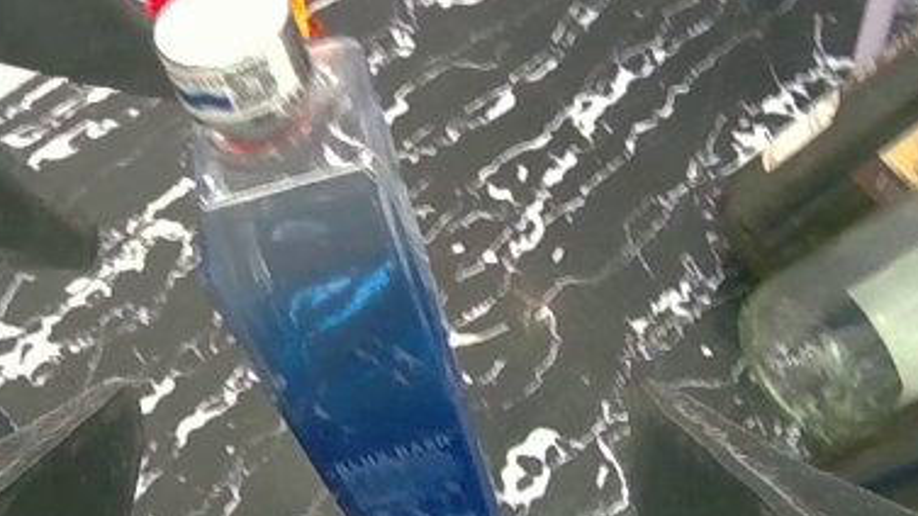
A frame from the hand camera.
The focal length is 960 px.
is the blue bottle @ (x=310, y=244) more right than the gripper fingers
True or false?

false

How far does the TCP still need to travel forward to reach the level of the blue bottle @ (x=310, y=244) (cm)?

About 8.6 centimeters, forward only.

